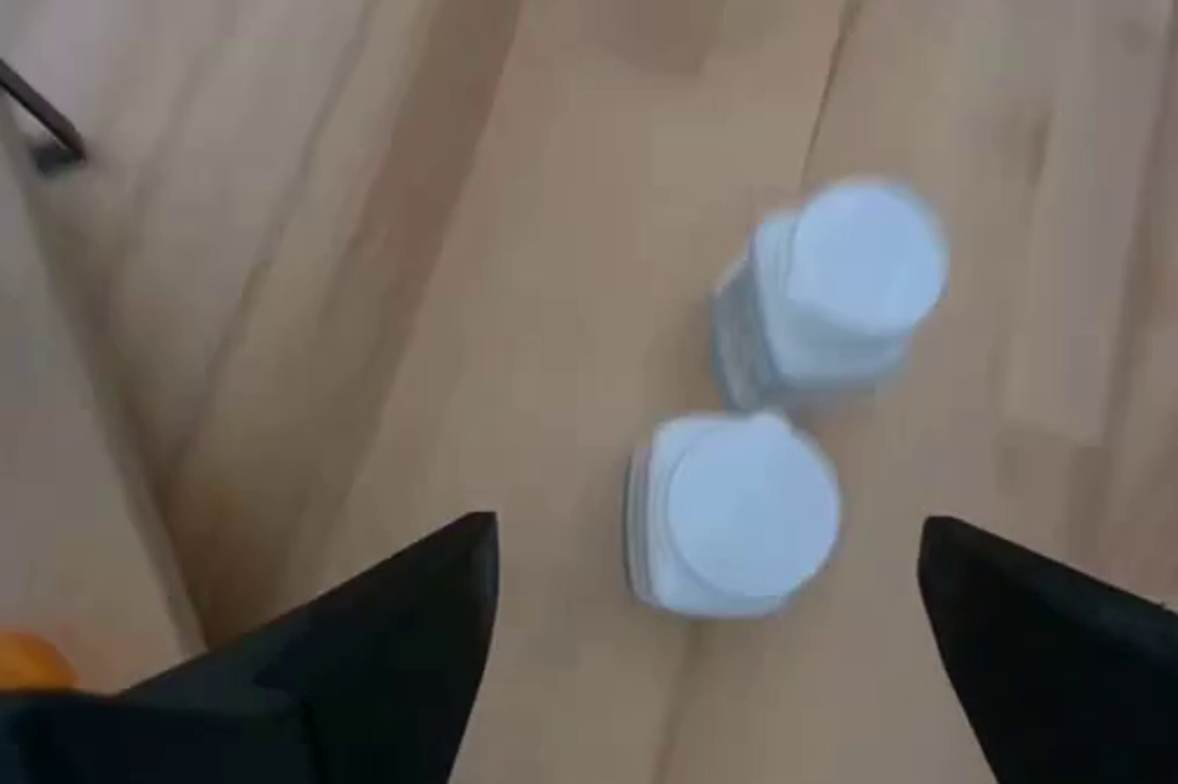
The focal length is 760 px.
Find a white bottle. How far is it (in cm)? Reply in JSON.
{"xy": [829, 291], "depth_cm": 17.7}
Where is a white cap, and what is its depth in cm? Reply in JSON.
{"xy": [753, 487], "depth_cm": 16.5}
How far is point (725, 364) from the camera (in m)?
0.24
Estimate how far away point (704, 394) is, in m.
0.25
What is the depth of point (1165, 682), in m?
0.07
